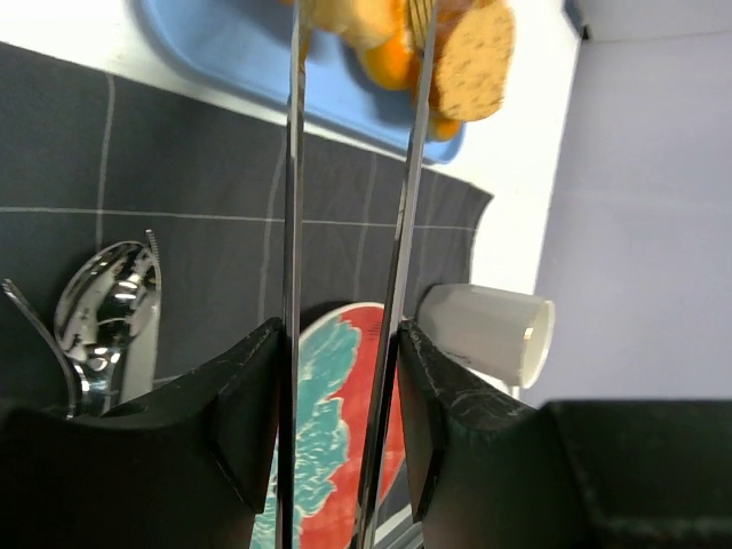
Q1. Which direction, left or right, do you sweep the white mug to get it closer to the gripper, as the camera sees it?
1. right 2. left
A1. 2.

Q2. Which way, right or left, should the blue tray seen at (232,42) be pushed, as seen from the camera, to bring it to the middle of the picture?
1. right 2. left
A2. 1.

